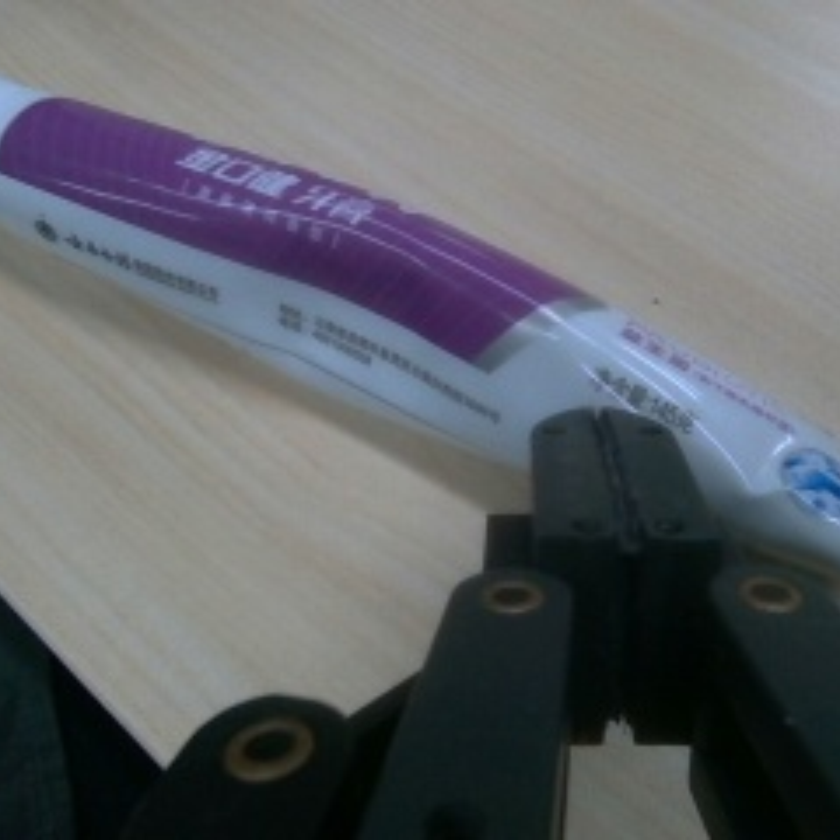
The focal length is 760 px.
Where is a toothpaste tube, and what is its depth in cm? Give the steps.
Pixel: (369, 299)
Edge pixels: (409, 421), (483, 244)
Apparent size = √((483 − 409)² + (421 − 244)²) = 192 px
Actual size ≈ 3.4 cm
Distance from the camera = focal length × actual size ÷ apparent size = 760 × 3.4 ÷ 192 = 13.5 cm
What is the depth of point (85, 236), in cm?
13.5
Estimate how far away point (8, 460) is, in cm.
14.5
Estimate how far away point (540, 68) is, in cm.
17.9
